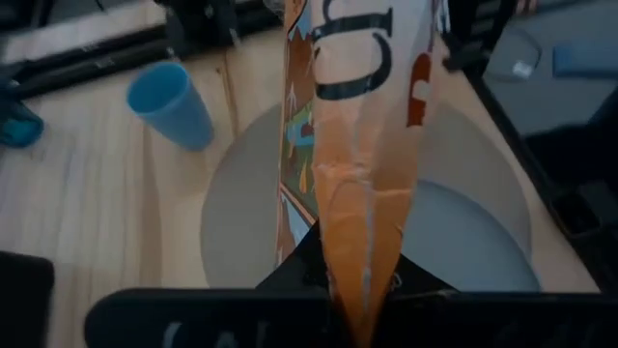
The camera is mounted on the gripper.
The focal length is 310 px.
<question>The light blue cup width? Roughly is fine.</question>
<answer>69 millimeters</answer>
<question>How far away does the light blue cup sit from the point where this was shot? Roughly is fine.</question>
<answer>377 millimeters</answer>
